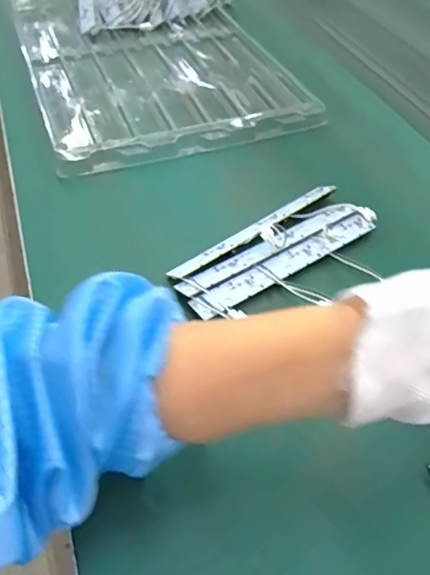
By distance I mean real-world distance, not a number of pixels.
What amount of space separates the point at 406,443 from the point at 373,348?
0.412 feet

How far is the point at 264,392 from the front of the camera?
0.879 ft

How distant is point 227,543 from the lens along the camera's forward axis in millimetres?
308

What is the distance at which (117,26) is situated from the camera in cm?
73.7

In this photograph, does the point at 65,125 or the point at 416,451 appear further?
the point at 65,125

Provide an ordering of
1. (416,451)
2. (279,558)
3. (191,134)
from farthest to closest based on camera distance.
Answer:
(191,134), (416,451), (279,558)

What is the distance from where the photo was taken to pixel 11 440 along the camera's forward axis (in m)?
0.237

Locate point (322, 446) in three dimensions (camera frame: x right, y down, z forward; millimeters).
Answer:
(69, 103, 333)

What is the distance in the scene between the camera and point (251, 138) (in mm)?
584

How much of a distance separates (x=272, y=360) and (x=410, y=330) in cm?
6.9

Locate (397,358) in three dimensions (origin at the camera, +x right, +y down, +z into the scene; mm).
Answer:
(90, 35, 256)

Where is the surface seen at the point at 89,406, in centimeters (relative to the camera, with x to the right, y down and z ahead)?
(-6.3, 6.0, 25.5)

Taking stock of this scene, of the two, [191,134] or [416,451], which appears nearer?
[416,451]

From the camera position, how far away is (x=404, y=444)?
343 mm

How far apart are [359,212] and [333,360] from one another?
26.6 centimetres

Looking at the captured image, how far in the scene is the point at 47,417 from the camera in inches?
9.71

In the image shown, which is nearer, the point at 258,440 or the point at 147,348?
the point at 147,348

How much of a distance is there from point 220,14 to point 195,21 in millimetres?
45

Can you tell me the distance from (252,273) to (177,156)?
197 millimetres

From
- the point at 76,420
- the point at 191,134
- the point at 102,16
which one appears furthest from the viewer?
the point at 102,16

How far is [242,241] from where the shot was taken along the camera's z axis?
457 millimetres

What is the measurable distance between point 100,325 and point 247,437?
0.126m

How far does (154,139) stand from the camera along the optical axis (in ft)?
1.820
